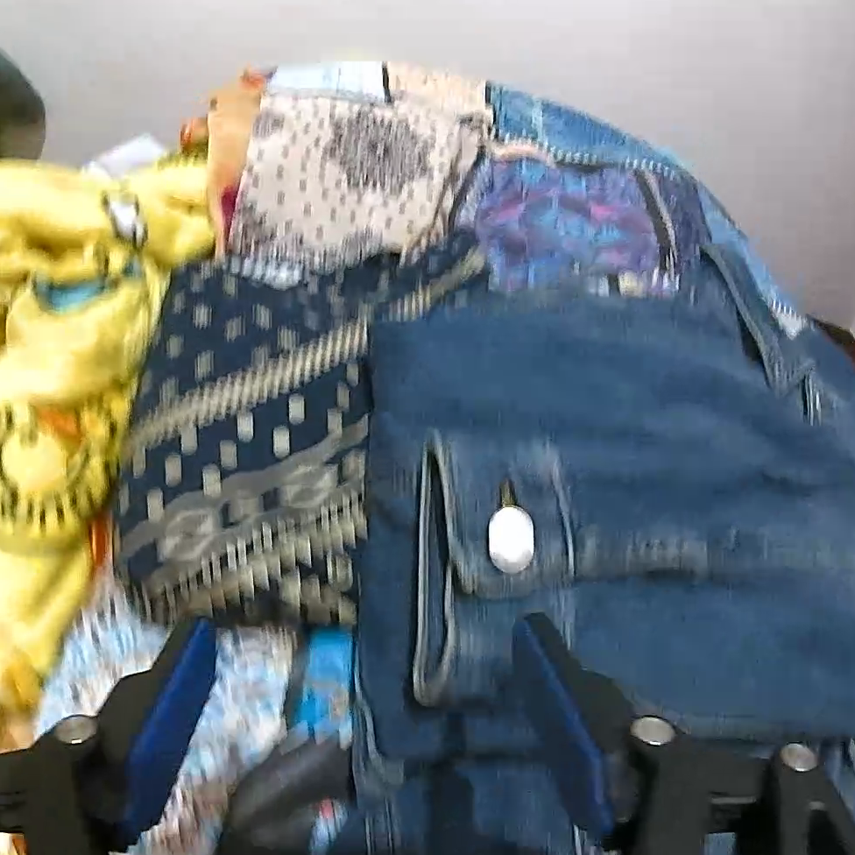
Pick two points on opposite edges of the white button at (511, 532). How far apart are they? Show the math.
True size ≈ 2.4 cm
Endpoints: (511, 506), (511, 574)
Size in pixels = 574 − 506 = 68 px
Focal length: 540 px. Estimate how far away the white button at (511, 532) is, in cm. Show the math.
Depth = focal length × true size ÷ size in pixels = 540 × 2.4 ÷ 68 = 19.1 cm
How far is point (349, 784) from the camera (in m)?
0.18
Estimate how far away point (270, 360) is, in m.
0.27
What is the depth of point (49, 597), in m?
0.21
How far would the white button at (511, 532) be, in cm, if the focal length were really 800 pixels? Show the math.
Depth = focal length × true size ÷ size in pixels = 800 × 2.4 ÷ 68 = 28.2 cm
